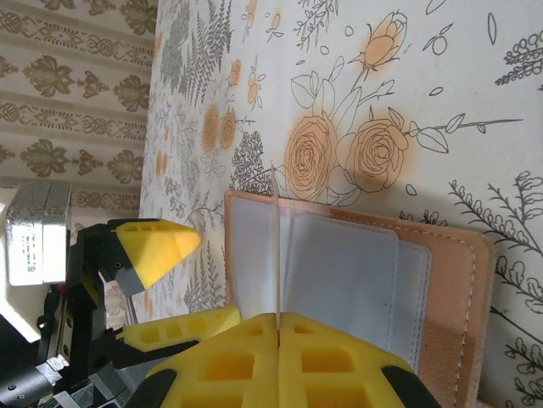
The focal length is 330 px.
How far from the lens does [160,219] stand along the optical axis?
275 mm

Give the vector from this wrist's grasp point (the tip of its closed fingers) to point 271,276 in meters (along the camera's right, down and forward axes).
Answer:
(-0.003, 0.001, 0.076)

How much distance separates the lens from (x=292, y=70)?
168 mm

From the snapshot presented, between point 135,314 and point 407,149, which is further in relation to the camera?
point 135,314

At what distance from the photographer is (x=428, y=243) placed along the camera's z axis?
0.093 m

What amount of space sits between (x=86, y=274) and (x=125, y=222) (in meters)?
0.061

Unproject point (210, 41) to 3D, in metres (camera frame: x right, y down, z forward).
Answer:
(-0.055, -0.142, 0.289)

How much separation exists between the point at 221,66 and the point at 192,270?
0.175 meters

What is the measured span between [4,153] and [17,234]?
0.547m

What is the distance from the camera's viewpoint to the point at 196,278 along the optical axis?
287mm

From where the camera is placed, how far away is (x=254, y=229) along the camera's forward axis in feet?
0.619

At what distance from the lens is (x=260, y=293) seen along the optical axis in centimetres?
17.8

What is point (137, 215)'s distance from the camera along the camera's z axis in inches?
26.78

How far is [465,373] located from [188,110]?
323mm

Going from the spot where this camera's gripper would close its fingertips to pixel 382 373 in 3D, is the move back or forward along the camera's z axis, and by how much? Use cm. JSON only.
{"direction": "back", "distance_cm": 3.2}

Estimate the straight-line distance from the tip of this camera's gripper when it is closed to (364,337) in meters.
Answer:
0.037

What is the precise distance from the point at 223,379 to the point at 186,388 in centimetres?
1.6

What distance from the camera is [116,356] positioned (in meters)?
0.151

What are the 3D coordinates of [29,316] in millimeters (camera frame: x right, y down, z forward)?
(-126, 58, 168)

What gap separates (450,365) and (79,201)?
0.685 m

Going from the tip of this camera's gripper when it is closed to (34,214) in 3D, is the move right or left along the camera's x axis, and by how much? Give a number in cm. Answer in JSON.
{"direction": "left", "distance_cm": 11.0}

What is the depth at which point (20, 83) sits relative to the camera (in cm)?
55.0

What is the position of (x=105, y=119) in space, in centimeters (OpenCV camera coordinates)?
(-31.7, -15.9, 62.0)

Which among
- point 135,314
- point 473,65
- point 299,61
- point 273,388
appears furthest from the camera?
point 135,314

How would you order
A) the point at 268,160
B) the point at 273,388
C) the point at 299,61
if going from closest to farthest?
the point at 273,388, the point at 299,61, the point at 268,160

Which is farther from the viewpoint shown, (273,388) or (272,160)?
(272,160)

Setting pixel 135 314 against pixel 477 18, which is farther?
pixel 135 314
